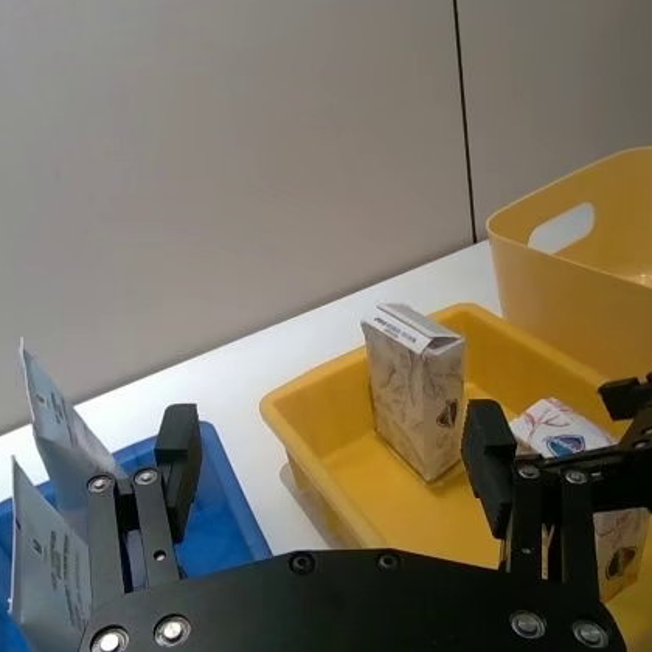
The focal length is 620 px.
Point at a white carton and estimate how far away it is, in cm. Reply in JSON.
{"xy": [413, 353], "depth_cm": 36.5}
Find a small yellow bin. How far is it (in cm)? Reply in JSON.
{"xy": [410, 523], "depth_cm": 38.6}
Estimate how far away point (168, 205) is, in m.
0.542
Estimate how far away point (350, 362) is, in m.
0.433
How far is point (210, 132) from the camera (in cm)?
52.5
